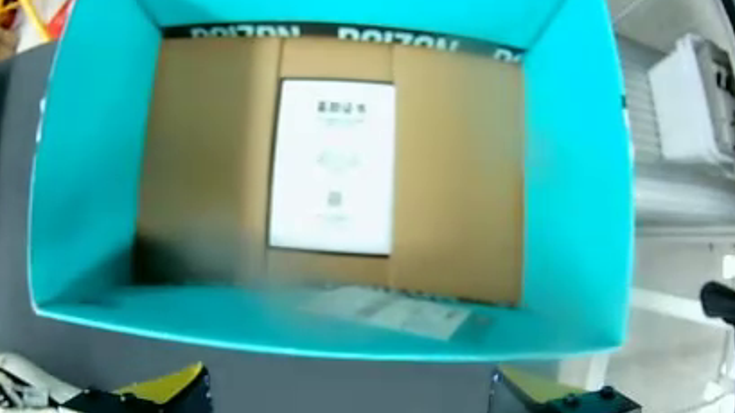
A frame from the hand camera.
- Camera-to-shoebox near x=218, y=182 range?
A) 72.4cm
B) 49.8cm
C) 34.2cm
- C
- Along its longest axis, how long is the white label near x=335, y=160?
A) 16.1cm
B) 11.5cm
- A
- How wide is the white label near x=335, y=160 from the gripper's point of view?
A) 11.1cm
B) 6.6cm
- A
